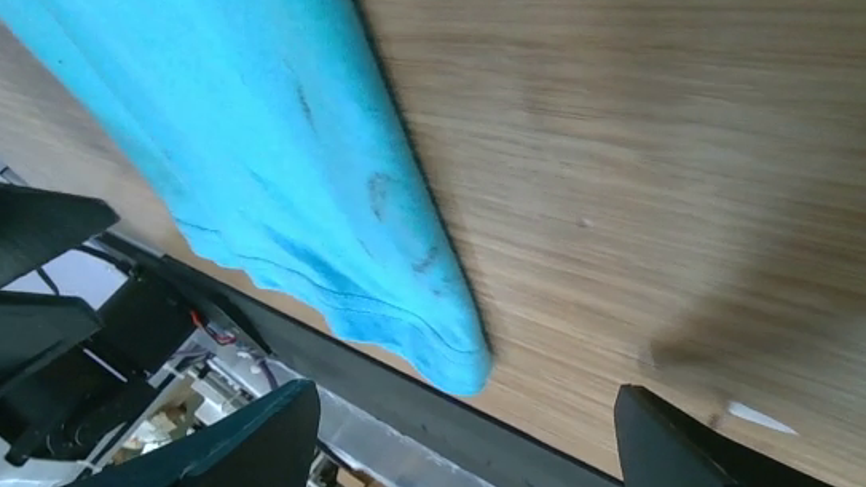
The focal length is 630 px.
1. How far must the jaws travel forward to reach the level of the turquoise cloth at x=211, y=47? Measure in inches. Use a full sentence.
Ignoring sideways offset, the turquoise cloth at x=211, y=47 is ahead of the fingertips along the gripper's axis by 2.0 inches.
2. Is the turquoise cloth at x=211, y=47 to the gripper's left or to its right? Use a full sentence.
To bring the tool in line with the turquoise cloth at x=211, y=47, nudge it left.
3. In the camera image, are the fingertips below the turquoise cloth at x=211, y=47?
Yes.
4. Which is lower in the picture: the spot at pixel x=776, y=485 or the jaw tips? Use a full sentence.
In the picture, the spot at pixel x=776, y=485 appears lower than the jaw tips.
